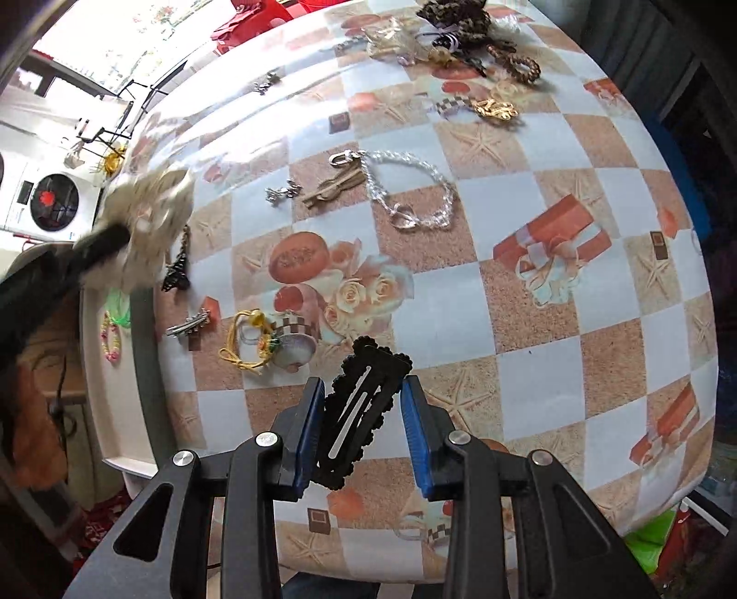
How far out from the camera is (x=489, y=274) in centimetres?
17.8

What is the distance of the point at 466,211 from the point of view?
18.5 cm

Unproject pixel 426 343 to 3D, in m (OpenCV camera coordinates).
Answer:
(0.044, 0.019, 0.186)

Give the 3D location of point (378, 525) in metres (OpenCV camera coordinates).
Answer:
(0.014, 0.166, 0.179)

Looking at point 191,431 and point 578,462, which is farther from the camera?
point 191,431

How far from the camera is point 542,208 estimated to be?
0.17 m

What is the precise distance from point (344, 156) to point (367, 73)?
0.12 m

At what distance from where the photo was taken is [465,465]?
61 mm

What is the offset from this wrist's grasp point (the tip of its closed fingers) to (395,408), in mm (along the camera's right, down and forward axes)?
(23, 28, 59)

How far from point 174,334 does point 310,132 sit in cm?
24.4

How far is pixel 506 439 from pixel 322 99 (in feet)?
1.13

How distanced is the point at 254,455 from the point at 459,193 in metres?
0.20

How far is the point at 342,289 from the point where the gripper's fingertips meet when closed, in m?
0.10

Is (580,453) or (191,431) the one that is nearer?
(580,453)

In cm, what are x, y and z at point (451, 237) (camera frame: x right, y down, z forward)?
(6.3, -5.4, 18.7)

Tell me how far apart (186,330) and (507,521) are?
328mm

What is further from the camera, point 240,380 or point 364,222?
point 240,380

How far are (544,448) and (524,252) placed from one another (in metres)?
0.14

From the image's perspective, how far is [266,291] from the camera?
0.733 feet

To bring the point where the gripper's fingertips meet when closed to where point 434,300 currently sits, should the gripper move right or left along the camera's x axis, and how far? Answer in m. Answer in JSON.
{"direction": "right", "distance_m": 0.048}

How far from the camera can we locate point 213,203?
25.3 centimetres

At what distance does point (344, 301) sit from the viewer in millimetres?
204

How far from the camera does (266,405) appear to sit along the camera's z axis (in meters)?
0.22

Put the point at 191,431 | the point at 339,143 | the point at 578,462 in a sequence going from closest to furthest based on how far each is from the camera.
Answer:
the point at 578,462 → the point at 339,143 → the point at 191,431

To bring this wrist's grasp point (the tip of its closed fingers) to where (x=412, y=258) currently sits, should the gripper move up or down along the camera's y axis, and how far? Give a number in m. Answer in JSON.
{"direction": "up", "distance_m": 0.076}

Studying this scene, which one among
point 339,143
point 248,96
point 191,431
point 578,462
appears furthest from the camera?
point 248,96

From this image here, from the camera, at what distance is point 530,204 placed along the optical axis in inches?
6.75
